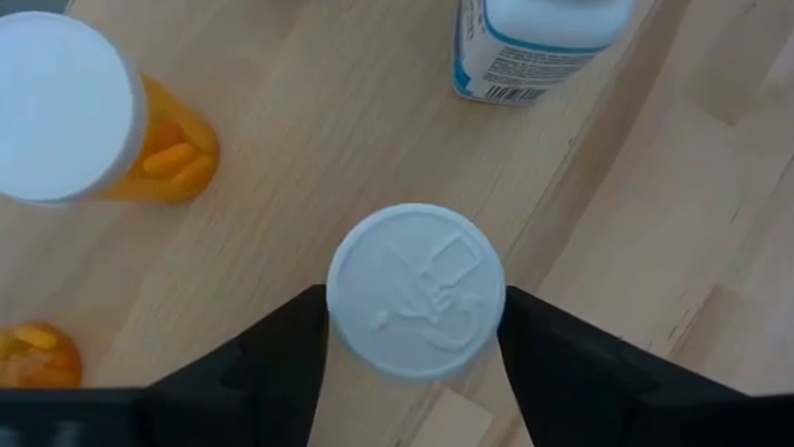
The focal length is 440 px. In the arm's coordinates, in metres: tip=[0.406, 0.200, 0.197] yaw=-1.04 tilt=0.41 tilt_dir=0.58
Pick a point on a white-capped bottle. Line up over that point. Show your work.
White-capped bottle: pixel (416, 291)
Where the gripper would land: (421, 310)
Offset right in the image ≈ -0.002 m
Offset up in the image ≈ 0.006 m
Image right, in the arm's axes = (cos(yaw), sin(yaw)) = (cos(-1.04), sin(-1.04)) = (0.506, -0.862)
Image up, in the arm's axes = (-sin(yaw), cos(yaw)) = (0.862, 0.506)
Move = offset right * image right + offset up * image up = -0.002 * (0.506, -0.862) + 0.006 * (0.862, 0.506) = (0.004, 0.005) m
New position = tip + move = (0.406, 0.200) + (0.004, 0.005) = (0.410, 0.205) m
Distance to move = sqrt(0.004^2 + 0.005^2) = 0.006 m
Lined up before moving (within 0.02 m)? 0.006 < 0.02, so yes
